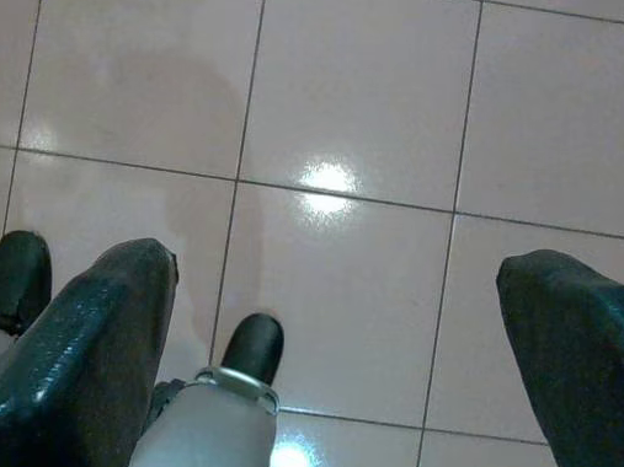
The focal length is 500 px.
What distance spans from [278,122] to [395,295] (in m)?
0.28

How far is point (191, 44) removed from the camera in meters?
0.67

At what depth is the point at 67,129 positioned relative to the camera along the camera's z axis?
642 millimetres

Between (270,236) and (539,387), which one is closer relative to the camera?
(539,387)

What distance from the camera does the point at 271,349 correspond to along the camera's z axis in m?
0.63

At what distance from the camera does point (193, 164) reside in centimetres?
66.0

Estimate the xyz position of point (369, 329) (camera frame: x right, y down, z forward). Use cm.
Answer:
(7.7, 12.9, 67.6)

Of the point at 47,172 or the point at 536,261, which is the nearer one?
the point at 536,261

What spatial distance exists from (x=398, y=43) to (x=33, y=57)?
485 mm

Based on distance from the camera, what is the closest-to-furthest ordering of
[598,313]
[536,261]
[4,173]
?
[598,313] → [536,261] → [4,173]

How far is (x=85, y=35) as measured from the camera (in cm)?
65.0

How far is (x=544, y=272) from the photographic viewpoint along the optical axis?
8.9 cm

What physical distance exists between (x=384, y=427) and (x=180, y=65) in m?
0.55

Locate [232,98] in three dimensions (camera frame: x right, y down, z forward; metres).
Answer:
(-0.107, -0.179, 0.668)

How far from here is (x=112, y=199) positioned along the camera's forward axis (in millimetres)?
647

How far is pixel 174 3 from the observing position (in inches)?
26.21

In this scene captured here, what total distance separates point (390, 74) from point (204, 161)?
0.914 feet

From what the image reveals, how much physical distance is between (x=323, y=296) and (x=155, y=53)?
0.39 metres

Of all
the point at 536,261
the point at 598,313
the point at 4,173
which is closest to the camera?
the point at 598,313

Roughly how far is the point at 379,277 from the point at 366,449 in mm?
230

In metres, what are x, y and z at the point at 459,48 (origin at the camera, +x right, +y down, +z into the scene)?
(0.203, -0.255, 0.709)

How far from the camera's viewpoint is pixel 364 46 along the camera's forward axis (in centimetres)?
69.2

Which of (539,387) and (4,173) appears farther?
(4,173)
